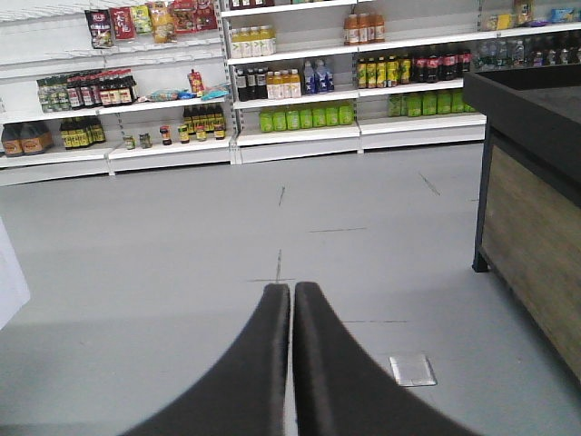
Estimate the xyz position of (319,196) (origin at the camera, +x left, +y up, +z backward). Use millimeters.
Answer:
(-176, 46, -2657)

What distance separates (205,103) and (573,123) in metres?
2.56

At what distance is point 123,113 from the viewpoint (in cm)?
348.0

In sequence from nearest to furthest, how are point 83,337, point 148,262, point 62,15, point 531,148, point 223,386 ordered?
1. point 223,386
2. point 531,148
3. point 83,337
4. point 148,262
5. point 62,15

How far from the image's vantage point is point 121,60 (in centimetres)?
333.0

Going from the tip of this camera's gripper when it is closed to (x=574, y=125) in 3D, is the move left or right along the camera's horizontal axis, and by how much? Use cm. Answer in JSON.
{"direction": "right", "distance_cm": 59.7}

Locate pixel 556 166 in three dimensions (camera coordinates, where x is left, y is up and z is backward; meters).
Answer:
(-0.644, 0.092, -1.094)

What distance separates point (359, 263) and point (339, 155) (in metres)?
1.45

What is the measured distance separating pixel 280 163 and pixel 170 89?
1.04 metres

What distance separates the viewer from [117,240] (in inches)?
89.95

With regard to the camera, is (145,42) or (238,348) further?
(145,42)

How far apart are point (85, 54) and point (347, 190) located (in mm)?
2165

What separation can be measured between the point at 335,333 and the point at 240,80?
322.6 centimetres

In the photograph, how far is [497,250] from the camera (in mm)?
1617

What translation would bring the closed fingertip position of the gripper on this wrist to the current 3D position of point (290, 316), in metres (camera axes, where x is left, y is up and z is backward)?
(0.000, 0.000, 0.000)

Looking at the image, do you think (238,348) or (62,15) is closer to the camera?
(238,348)

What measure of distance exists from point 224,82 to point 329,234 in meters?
1.76

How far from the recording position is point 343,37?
323.6 centimetres

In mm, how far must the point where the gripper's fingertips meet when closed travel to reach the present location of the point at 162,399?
1349

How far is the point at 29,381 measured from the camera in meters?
1.42

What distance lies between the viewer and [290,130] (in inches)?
134.09

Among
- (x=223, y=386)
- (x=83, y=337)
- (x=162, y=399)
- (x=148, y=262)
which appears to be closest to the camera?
(x=223, y=386)

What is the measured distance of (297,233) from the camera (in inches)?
88.97

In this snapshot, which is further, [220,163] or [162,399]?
[220,163]

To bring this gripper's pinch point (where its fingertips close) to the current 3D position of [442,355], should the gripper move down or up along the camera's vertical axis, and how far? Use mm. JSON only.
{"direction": "down", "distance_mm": 439}

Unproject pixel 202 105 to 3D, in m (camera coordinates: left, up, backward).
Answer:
(0.654, 0.748, -3.408)

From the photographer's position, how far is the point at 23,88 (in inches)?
134.60
